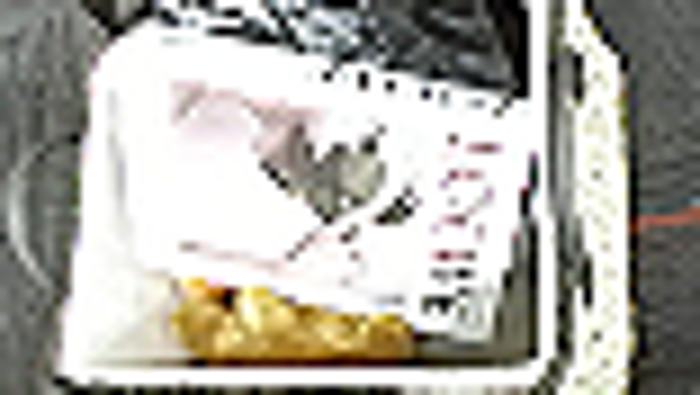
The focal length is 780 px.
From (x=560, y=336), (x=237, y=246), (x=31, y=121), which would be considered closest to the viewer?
(x=560, y=336)

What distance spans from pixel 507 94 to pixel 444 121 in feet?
0.177

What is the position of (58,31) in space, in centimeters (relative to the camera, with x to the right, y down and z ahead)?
(-32.5, -18.8, 96.4)

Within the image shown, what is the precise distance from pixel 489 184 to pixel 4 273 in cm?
63.6

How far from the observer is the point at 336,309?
0.573m

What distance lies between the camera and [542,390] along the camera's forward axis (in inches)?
16.28

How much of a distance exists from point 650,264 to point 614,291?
0.218 feet

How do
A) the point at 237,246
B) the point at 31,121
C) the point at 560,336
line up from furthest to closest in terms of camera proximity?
the point at 31,121 > the point at 237,246 > the point at 560,336

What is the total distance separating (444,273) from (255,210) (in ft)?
0.440

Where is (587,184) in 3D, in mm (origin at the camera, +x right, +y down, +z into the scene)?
(155, -9, 495)

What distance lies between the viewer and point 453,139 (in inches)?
18.63

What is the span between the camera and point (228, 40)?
53.5 centimetres

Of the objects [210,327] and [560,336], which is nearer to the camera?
[560,336]

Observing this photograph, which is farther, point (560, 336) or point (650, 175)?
point (650, 175)

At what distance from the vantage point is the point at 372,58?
51.0cm

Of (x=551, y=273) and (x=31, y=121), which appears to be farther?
(x=31, y=121)

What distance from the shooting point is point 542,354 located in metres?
0.411

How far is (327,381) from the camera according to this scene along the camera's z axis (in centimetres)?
48.6

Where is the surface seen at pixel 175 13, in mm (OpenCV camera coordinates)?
(-110, -119, 537)

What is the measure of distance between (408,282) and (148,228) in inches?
7.52

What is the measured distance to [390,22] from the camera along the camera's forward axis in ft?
1.589

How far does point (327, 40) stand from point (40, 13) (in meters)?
0.595

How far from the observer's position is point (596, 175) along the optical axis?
1.685ft
